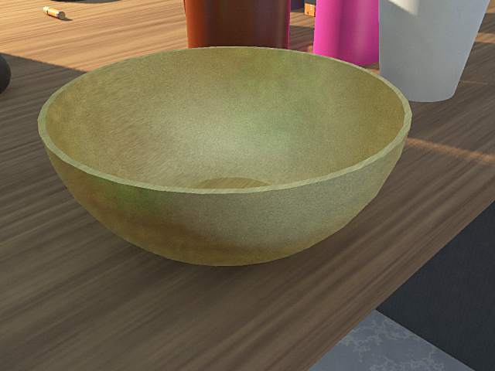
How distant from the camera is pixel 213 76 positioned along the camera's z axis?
322mm

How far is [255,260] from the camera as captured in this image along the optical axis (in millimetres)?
213

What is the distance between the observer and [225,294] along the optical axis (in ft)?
0.748

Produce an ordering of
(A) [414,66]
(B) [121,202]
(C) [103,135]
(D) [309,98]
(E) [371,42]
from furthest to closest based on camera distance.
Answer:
(E) [371,42] → (A) [414,66] → (D) [309,98] → (C) [103,135] → (B) [121,202]

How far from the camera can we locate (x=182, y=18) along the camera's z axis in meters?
0.668

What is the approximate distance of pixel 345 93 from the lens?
0.292 metres

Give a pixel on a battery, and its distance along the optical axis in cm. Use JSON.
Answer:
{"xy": [54, 12], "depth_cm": 66.6}

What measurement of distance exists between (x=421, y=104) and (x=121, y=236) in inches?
11.62

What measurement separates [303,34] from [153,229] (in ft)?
1.530

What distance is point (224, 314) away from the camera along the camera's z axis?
218 millimetres

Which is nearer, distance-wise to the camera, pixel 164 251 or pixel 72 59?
pixel 164 251

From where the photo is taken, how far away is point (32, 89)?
44.9 cm

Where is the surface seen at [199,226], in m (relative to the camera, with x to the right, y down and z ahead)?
(-0.017, 0.015, 0.181)

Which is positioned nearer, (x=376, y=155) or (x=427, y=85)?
(x=376, y=155)

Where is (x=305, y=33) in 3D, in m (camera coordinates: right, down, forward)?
(0.070, -0.182, 0.603)

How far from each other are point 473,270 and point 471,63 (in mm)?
788

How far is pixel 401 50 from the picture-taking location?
0.402m

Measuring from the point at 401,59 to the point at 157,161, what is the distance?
0.224 m
